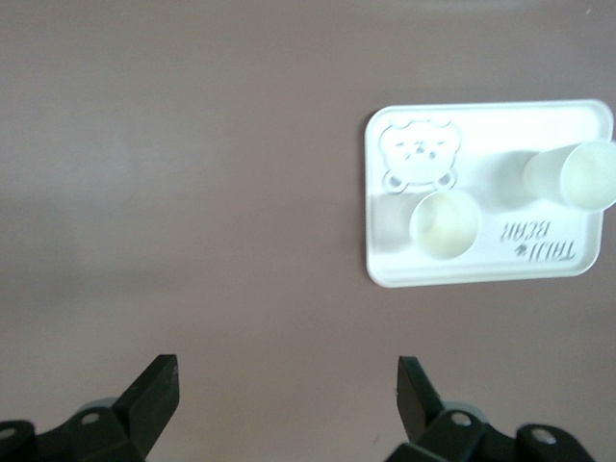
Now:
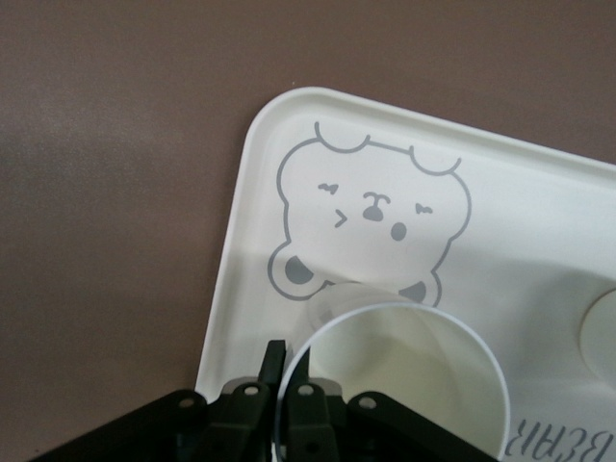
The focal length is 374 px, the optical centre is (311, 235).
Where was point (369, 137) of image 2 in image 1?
[411, 119]
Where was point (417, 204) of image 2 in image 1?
[437, 141]
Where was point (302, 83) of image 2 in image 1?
[379, 104]
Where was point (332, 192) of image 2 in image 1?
[401, 146]
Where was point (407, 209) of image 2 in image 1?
[434, 144]
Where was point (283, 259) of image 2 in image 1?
[388, 178]
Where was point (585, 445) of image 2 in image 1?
[537, 228]
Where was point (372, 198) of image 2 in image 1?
[418, 144]
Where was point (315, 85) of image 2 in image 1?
[384, 104]
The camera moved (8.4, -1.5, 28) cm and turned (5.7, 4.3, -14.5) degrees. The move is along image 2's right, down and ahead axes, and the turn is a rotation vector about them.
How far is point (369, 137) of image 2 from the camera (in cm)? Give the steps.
Same point in image 1: (411, 119)
Lens distortion: small
With the camera's turn undone = (411, 119) rotated by (-5.7, -4.3, 14.5) degrees = (400, 184)
Disparity in y = 184 - 137 = 47 px
Pixels from centre = 184 - 235 = -51 px
Depth = (focal length * move down - pixels from centre * move ahead) / disparity = (374 * (-1.5) - (-51) * 28) / 47 = (-561 - (-1428)) / 47 = 867 / 47 = 18.4 cm
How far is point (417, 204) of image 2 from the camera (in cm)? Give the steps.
Same point in image 1: (437, 141)
Lens distortion: small
With the camera's turn undone = (437, 141) rotated by (-5.7, -4.3, 14.5) degrees = (419, 211)
Disparity in y = 211 - 204 = 7 px, too small to triangulate
Depth by eye ≈ 19.4 cm
